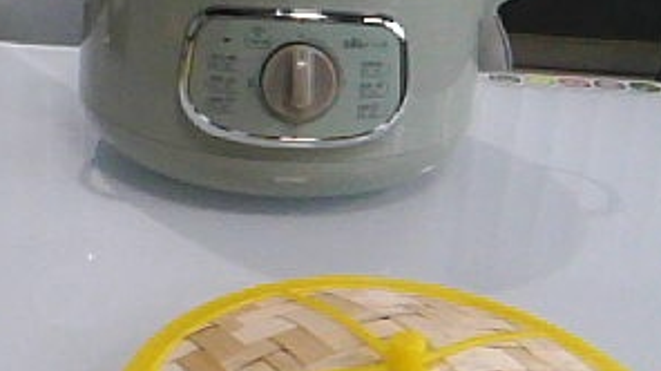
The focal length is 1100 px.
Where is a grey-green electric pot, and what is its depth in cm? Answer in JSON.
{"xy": [284, 39], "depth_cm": 56.4}
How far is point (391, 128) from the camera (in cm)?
60.0
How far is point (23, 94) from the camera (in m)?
0.78
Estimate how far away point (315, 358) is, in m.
0.42
